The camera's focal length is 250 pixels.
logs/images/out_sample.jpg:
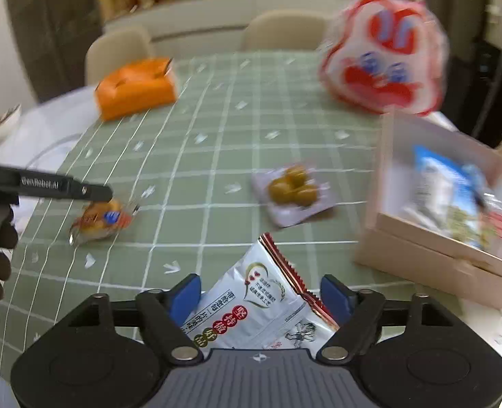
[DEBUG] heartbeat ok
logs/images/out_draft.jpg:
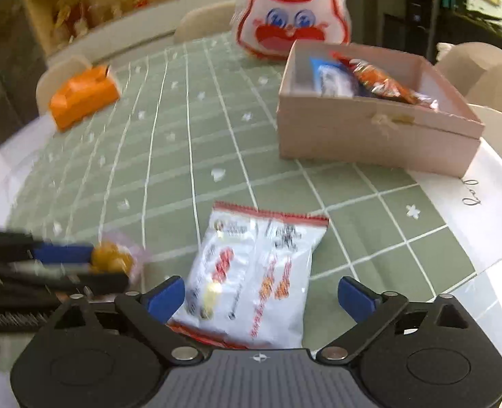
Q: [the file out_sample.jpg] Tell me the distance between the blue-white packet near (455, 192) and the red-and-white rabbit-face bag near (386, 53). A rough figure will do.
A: 9 in.
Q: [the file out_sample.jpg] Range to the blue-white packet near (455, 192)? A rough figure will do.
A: 8 in.
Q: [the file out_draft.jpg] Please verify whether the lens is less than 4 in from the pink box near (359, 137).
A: No.
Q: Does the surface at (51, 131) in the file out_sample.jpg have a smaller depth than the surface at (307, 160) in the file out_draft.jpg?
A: No.
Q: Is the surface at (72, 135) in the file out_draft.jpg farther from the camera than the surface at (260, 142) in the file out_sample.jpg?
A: Yes.
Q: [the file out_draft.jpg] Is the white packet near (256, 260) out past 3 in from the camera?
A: Yes.
